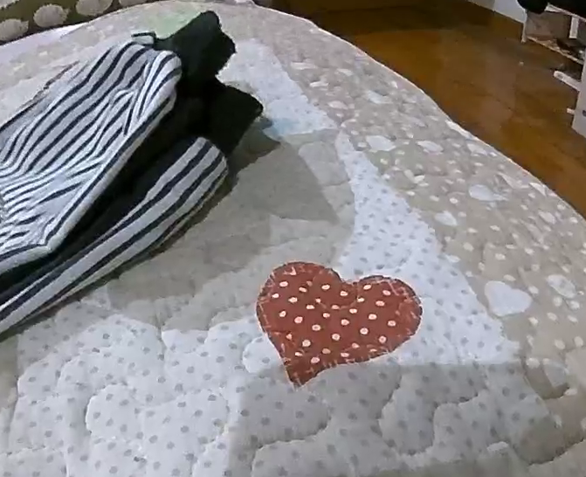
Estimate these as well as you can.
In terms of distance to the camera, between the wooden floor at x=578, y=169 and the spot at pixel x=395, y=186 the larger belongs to the wooden floor at x=578, y=169.
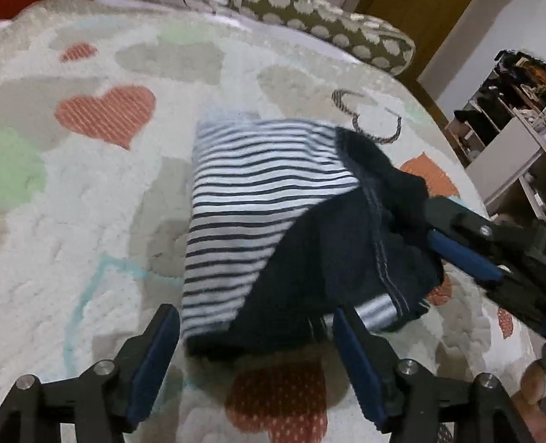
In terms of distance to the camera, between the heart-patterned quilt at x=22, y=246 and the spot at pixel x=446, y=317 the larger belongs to the spot at pixel x=446, y=317.
